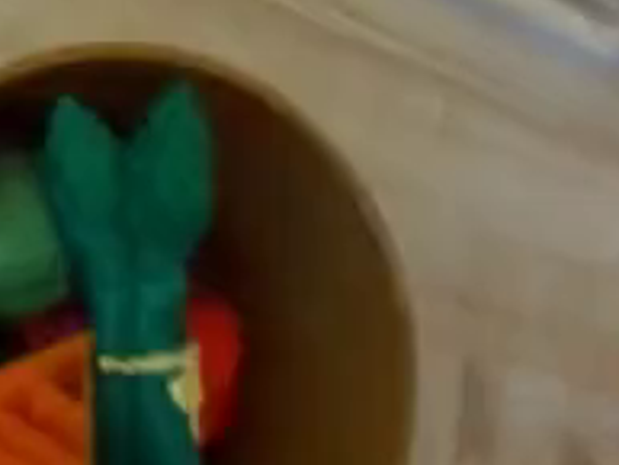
the vegetable located at [136, 319] depth (from camera) ... 0.227 m
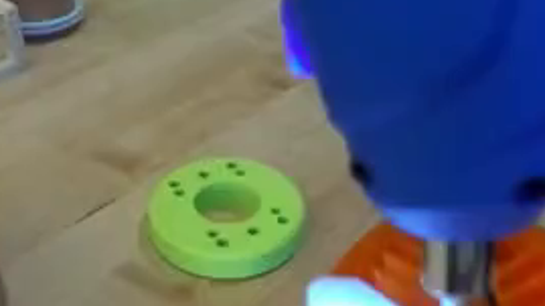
pixel [205, 148] depth (from camera) ... 0.488 m
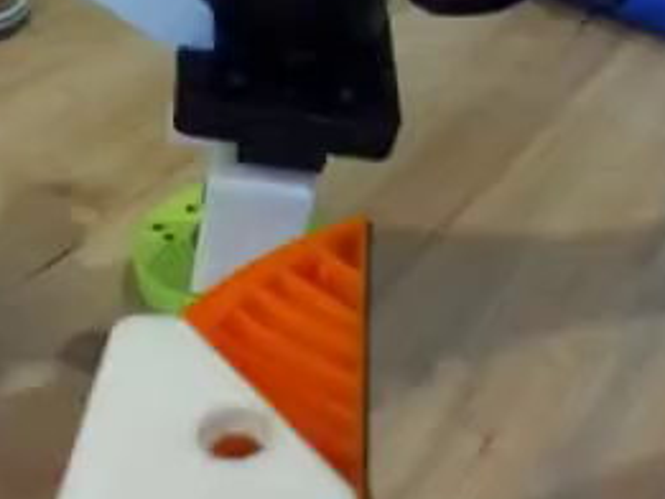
the holder located at [164, 258] depth (from camera) ... 0.403 m
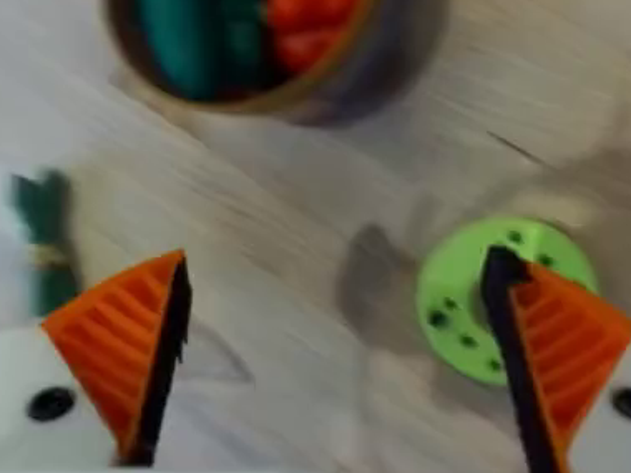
the bucket located at [254, 27] depth (from camera) ... 0.302 m
